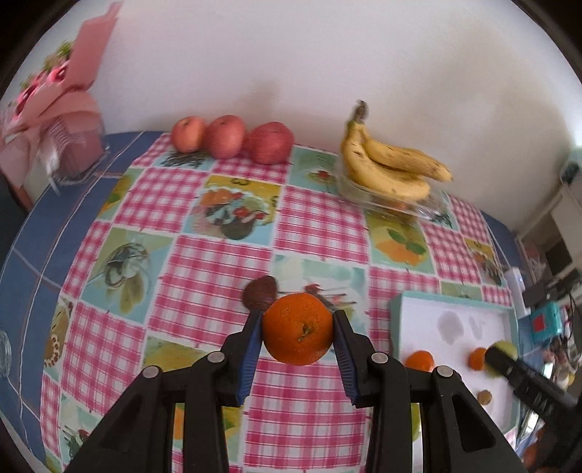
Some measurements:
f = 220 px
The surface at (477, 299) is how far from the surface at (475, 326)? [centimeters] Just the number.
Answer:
4.8
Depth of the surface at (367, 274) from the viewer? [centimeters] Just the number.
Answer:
25.3
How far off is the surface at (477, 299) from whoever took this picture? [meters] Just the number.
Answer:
0.263
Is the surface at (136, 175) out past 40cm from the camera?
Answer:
nope
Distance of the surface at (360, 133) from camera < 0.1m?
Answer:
nope
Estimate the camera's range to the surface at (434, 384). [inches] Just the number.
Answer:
2.2
